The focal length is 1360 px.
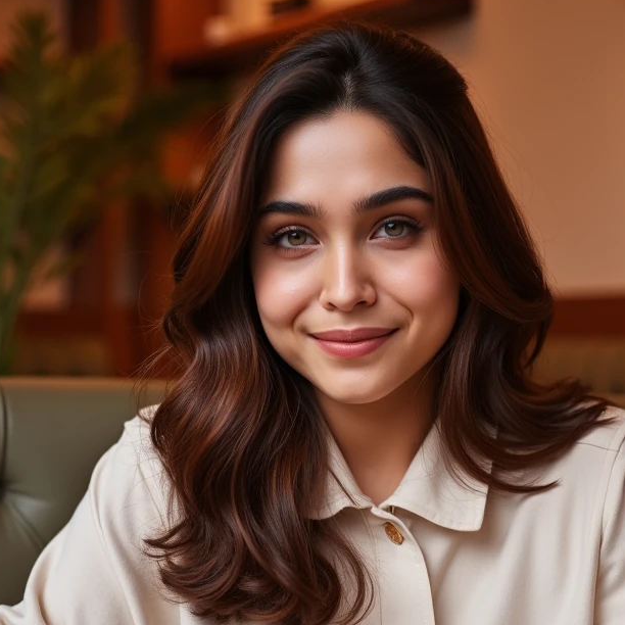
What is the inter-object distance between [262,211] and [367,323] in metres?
0.16

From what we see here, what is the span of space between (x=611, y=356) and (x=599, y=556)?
308 cm

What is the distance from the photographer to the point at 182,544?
131cm

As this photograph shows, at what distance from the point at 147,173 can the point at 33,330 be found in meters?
1.86

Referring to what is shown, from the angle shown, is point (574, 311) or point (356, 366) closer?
point (356, 366)

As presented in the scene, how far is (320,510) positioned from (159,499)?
167 mm

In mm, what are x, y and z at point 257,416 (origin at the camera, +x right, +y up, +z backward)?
(-56, -106, -1385)

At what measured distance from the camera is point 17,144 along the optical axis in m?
4.49

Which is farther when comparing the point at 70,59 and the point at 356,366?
the point at 70,59

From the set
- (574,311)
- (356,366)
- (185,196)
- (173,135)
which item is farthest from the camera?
(173,135)

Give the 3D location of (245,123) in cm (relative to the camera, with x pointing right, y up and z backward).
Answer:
(-7, 19, -135)

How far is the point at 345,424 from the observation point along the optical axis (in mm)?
1432

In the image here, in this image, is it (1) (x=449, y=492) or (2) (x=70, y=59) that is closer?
(1) (x=449, y=492)

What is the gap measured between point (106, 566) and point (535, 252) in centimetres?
56

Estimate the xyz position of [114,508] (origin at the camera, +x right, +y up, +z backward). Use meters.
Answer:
(-0.20, -0.20, -1.36)

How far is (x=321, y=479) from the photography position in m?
1.36

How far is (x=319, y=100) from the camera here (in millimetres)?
1370

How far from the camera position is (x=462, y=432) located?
1.40 meters

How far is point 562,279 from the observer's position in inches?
206

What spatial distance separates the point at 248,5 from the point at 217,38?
1.48ft

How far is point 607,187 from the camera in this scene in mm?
4979

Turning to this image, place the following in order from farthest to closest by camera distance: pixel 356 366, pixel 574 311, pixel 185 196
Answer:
pixel 574 311, pixel 185 196, pixel 356 366

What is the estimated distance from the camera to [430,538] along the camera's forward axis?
1353 mm
